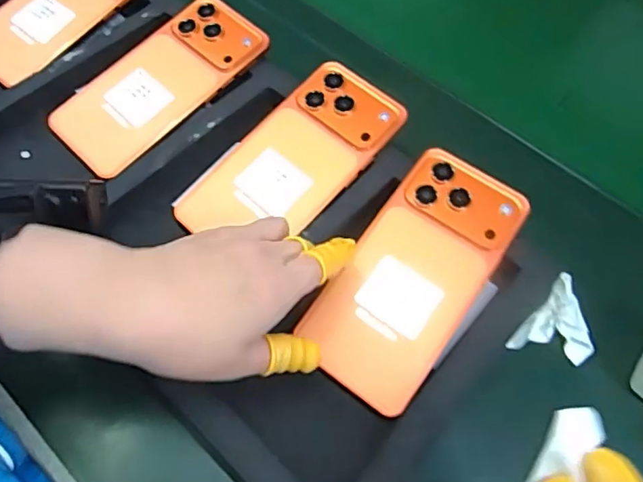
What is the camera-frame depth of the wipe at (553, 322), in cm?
34.2
